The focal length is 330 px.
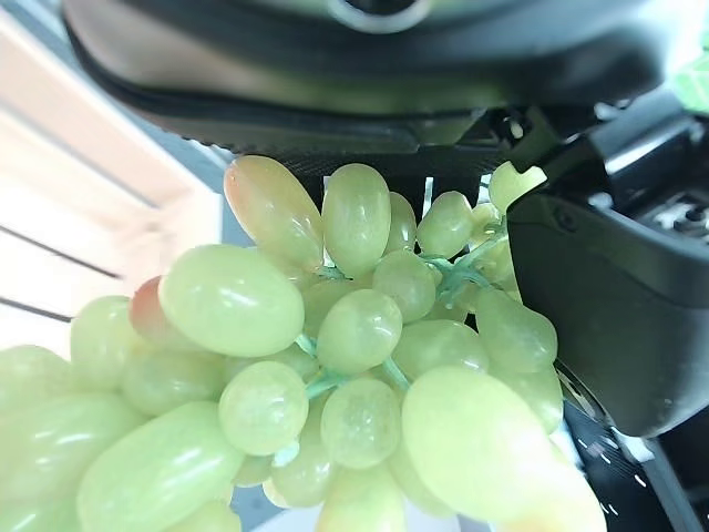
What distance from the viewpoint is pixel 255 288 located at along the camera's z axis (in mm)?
67

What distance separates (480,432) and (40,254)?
0.442m

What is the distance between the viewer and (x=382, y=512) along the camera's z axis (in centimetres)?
7.0

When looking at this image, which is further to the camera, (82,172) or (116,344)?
(82,172)

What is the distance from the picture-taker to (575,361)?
0.076 meters

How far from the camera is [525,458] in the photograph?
2.36 inches

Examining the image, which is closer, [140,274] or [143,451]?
[143,451]

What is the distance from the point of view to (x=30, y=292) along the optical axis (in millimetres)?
309

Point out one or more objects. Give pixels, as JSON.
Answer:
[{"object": "grapes", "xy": [334, 366]}]

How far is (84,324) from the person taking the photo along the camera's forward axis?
80 millimetres

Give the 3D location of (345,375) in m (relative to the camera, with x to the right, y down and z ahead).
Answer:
(-0.006, 0.023, 0.080)

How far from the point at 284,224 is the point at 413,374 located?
0.049 metres

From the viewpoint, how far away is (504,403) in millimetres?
64

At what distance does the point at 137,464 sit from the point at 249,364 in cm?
2.7

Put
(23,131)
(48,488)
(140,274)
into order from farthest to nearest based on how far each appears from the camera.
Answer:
(140,274) → (23,131) → (48,488)

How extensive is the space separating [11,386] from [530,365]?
118 millimetres

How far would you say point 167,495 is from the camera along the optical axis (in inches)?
2.52

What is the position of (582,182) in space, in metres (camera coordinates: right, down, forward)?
(0.036, -0.016, 0.057)
